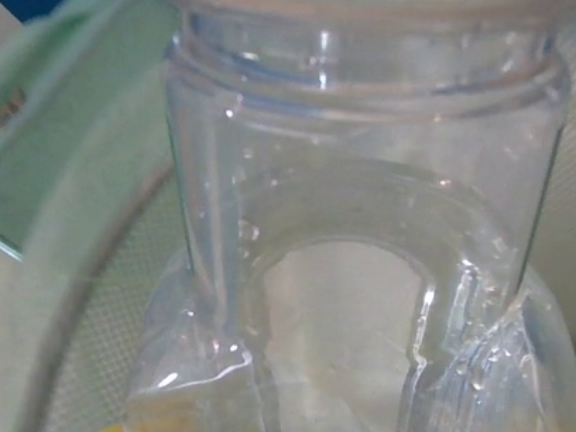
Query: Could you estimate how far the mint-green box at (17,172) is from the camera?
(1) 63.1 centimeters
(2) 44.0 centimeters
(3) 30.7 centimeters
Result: 2
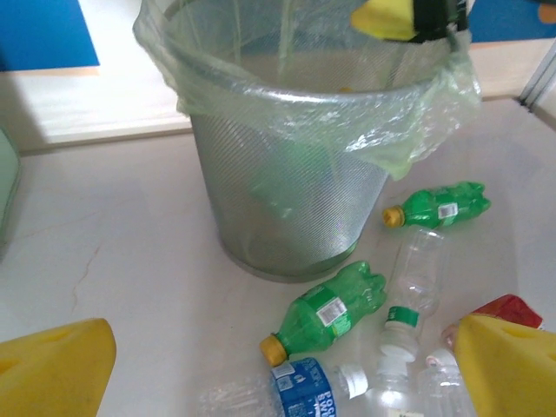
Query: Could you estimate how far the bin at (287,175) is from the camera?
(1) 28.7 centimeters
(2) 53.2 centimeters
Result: 1
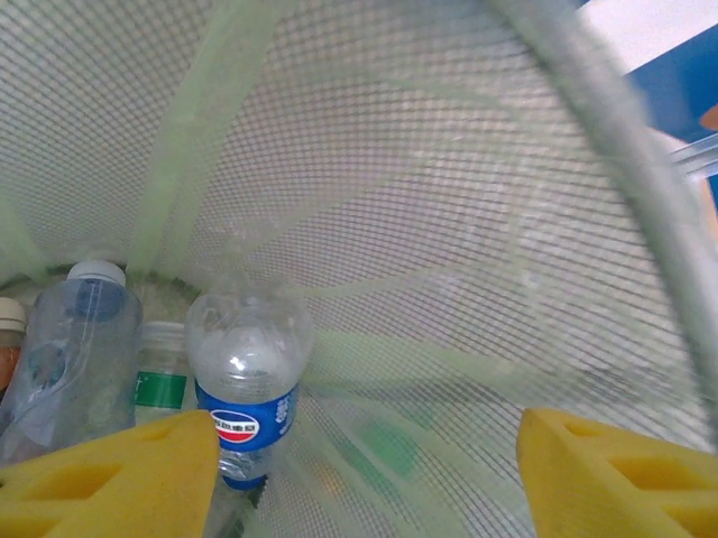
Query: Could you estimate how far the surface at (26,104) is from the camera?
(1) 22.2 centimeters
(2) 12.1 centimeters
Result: 2
